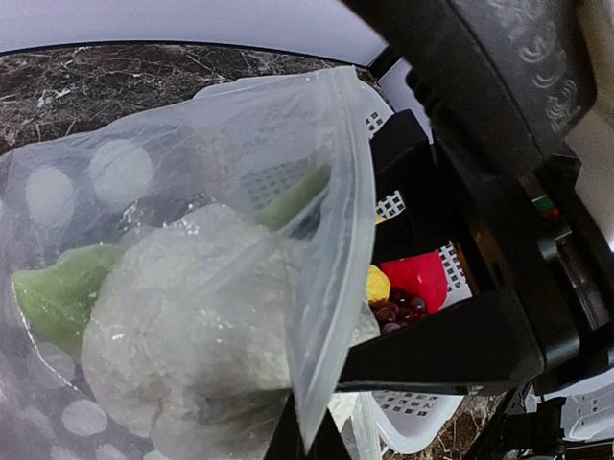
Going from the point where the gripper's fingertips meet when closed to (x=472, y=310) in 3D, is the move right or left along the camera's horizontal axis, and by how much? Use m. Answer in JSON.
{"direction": "right", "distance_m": 0.037}

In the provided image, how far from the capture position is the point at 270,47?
0.525 meters

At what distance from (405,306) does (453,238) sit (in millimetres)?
230

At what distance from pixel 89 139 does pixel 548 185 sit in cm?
36.1

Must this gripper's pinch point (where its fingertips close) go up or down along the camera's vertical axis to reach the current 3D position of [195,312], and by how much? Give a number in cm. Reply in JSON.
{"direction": "up", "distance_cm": 3.0}

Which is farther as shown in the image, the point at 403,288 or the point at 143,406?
the point at 403,288

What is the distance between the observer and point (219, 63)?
42.4 cm

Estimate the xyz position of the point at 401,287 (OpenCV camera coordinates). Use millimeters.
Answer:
(115, 62, 354)

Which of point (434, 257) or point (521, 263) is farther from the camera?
point (434, 257)

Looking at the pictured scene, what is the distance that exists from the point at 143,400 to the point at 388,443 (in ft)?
0.623

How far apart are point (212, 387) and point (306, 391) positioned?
28mm

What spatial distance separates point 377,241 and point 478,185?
0.063m

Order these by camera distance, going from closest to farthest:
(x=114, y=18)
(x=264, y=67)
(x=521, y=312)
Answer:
1. (x=521, y=312)
2. (x=114, y=18)
3. (x=264, y=67)

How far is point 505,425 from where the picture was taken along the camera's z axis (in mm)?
399

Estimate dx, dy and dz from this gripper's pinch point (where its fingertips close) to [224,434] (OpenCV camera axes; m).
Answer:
(-0.025, 0.008, -0.006)

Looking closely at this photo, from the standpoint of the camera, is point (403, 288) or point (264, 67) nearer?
point (403, 288)

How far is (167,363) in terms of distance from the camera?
0.087 metres

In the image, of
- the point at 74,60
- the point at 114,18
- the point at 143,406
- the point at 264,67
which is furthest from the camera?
the point at 264,67

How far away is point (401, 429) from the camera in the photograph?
0.726ft

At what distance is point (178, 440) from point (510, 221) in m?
0.116

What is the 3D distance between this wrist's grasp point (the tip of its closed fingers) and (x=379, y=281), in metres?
0.258

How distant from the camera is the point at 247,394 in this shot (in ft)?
0.281

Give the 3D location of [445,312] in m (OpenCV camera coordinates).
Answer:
(0.035, 0.019, 0.071)

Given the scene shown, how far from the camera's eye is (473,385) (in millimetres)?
62

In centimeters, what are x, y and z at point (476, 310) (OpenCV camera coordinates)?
(4.0, 1.8, 6.6)

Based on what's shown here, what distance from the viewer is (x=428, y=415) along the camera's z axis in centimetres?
23.5

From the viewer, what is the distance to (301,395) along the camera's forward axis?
0.260 ft
